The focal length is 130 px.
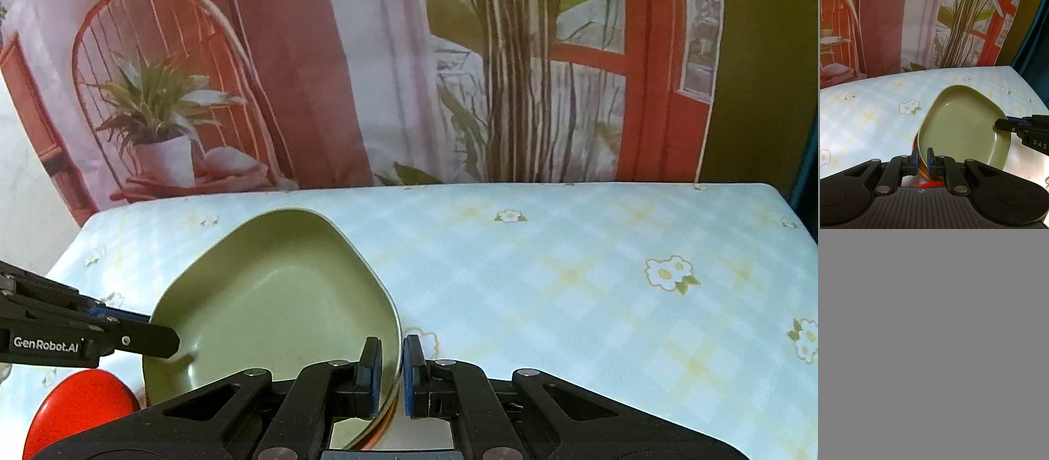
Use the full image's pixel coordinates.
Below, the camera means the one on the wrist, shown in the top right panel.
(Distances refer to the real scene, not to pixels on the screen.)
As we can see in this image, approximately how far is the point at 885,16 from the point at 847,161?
33.0cm

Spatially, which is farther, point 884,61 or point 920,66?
point 920,66

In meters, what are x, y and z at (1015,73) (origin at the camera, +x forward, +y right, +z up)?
(0.495, 0.367, 0.187)

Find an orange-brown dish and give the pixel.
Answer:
(922, 168)

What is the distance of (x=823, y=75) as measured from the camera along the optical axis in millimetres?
275

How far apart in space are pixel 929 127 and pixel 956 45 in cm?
32.9

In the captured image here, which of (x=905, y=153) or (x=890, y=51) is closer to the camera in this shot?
(x=905, y=153)

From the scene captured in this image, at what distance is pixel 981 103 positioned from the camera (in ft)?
0.721

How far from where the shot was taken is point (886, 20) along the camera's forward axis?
0.251m

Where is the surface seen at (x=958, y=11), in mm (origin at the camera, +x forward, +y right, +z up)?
(287, 76, 291)

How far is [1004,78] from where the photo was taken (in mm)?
434

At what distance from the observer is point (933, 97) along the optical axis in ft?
0.968

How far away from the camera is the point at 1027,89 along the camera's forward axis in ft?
1.415

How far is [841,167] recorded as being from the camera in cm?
16.2

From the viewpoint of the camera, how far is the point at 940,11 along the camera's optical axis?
10.87 inches

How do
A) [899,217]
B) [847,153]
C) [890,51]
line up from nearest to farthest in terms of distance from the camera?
1. [899,217]
2. [847,153]
3. [890,51]

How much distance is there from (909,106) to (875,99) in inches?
2.97

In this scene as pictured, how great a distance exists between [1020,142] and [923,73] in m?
0.312
